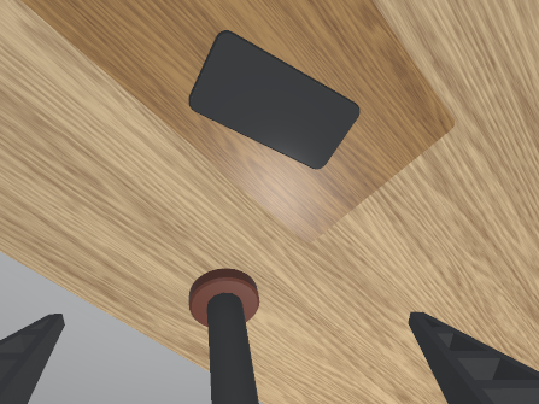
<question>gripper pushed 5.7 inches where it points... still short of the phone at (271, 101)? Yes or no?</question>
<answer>yes</answer>
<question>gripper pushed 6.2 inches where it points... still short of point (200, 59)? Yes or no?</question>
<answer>yes</answer>
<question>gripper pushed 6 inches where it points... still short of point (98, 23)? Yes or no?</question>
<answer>yes</answer>
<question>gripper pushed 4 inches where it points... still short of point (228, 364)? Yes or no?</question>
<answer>yes</answer>
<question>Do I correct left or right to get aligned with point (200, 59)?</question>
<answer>left</answer>
